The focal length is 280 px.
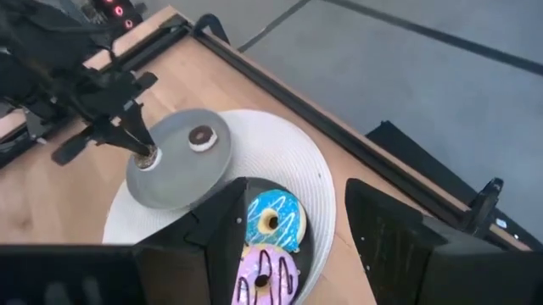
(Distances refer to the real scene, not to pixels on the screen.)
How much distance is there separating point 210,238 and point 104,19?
2.686m

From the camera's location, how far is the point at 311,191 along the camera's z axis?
38.1 cm

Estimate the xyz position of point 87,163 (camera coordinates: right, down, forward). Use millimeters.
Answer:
(-356, 23, 539)

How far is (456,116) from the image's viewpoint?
124.1 cm

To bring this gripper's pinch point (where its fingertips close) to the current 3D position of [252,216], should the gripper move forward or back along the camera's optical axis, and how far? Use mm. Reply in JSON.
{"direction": "forward", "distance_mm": 240}

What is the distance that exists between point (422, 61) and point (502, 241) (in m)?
1.427

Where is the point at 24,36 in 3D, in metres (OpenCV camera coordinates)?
(-0.254, -0.120, 0.284)

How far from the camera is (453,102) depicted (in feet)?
4.210

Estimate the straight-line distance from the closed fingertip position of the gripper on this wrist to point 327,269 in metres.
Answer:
0.259

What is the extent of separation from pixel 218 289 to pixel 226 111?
452 millimetres

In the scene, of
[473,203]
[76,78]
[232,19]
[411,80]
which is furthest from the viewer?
[232,19]

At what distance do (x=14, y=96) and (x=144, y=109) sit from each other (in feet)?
0.773

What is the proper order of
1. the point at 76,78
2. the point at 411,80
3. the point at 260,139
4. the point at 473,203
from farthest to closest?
the point at 411,80 > the point at 260,139 > the point at 76,78 > the point at 473,203

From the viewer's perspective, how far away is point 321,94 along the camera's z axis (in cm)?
150.5

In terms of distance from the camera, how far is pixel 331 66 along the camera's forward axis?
5.236 ft

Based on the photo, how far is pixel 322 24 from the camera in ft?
5.992

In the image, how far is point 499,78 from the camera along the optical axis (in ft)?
4.236

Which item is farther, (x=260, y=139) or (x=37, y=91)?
(x=37, y=91)

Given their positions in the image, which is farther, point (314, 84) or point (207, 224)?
point (314, 84)

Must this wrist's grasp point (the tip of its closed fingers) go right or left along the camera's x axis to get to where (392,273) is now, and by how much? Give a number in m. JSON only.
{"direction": "right", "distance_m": 0.022}

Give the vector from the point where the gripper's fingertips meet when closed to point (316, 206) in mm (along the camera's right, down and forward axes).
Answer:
(53, 55, 261)

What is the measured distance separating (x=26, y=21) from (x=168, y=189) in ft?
0.890

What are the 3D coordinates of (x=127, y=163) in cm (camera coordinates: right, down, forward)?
(-24.5, 2.0, 47.7)

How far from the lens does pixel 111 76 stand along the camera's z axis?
363mm

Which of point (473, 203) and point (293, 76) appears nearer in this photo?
point (473, 203)

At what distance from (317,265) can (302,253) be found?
0.080ft

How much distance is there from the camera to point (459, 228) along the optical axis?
299mm
